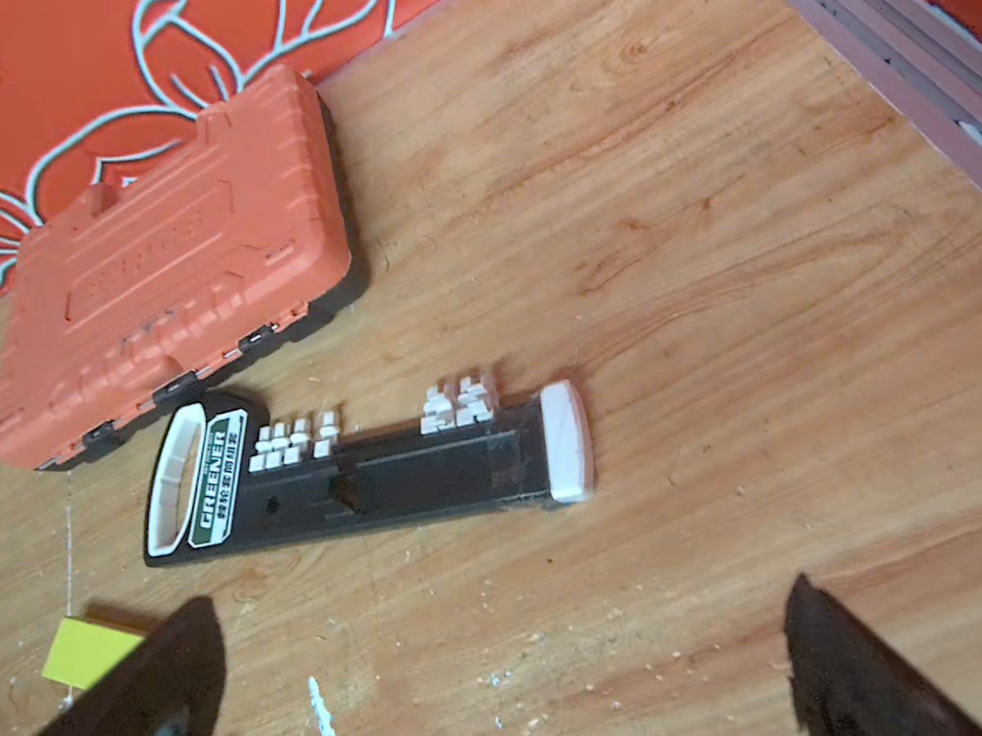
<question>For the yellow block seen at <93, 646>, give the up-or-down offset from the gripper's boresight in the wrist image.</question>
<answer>0.228 m down</answer>
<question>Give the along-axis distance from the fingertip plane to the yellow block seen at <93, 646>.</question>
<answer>about 0.149 m</answer>
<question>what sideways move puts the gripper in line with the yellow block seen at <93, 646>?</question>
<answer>0.234 m left</answer>
